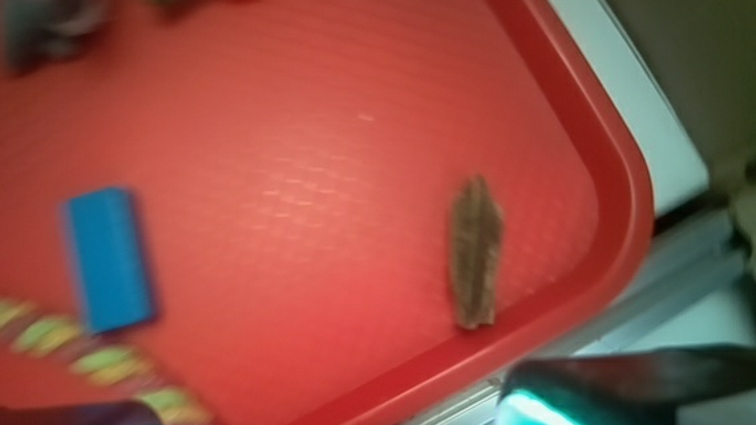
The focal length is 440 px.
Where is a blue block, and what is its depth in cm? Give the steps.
Location: (110, 272)
Edges: (92, 192), (122, 326)
Size in the image = sqrt((122 - 92)^2 + (326 - 192)^2) = 137 px
Actual size ≈ 6.2 cm
Distance from the camera = focal length * actual size / size in the image = 440 * 6.2 / 137 = 19.9 cm
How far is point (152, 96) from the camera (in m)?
0.211
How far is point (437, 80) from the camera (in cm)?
20.9
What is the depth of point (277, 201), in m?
0.206
